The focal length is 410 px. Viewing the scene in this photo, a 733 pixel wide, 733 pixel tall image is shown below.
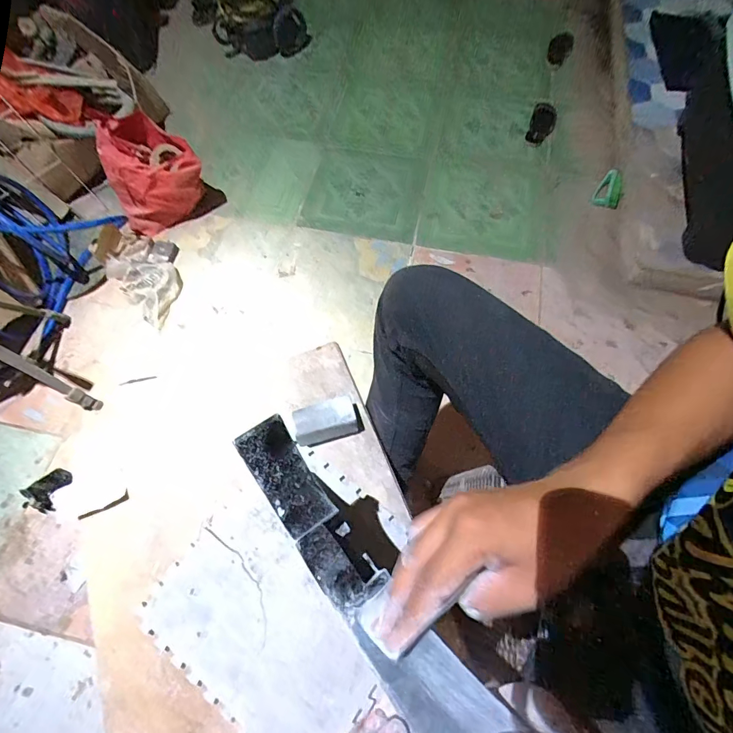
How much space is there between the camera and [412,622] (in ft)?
0.805

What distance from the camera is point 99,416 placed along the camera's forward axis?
1085 mm

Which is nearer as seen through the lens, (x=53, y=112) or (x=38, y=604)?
(x=38, y=604)

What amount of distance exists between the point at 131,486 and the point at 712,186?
60.11 inches

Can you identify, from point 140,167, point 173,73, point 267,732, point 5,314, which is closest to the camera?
point 267,732

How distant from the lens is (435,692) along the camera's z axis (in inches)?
8.62

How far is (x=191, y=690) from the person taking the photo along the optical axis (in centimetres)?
51.0

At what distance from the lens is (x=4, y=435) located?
1062 millimetres

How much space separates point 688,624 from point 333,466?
42.2 centimetres

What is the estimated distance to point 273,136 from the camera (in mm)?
1442

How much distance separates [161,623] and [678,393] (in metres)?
0.634

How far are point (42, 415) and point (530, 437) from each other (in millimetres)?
1196

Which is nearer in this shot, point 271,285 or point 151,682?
point 151,682

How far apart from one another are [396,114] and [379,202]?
47.2 cm

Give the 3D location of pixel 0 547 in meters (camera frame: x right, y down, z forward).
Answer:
(-0.845, 0.419, 0.949)

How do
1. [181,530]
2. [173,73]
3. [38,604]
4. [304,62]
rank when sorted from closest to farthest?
[181,530]
[38,604]
[173,73]
[304,62]

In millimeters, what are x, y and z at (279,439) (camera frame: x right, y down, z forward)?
(-75, 63, 354)

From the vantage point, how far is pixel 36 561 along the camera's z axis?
3.077ft

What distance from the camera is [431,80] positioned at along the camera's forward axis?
1.465 metres

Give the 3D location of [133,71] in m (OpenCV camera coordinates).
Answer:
(-0.768, -0.970, 1.351)

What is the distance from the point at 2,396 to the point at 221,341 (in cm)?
58.4

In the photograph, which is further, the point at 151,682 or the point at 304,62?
the point at 304,62

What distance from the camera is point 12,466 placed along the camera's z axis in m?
1.029
